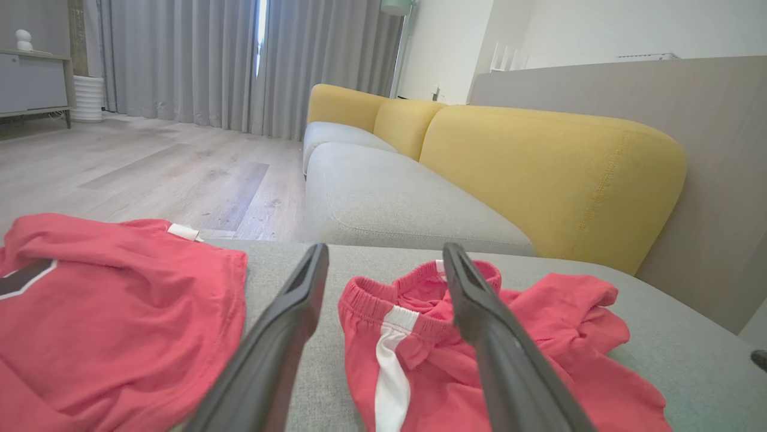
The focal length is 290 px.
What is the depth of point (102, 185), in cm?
129.8
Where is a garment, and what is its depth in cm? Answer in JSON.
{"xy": [123, 296], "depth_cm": 18.8}
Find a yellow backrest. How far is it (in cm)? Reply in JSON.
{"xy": [579, 174], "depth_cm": 71.5}
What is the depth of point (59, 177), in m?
1.28
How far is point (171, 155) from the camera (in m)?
1.93
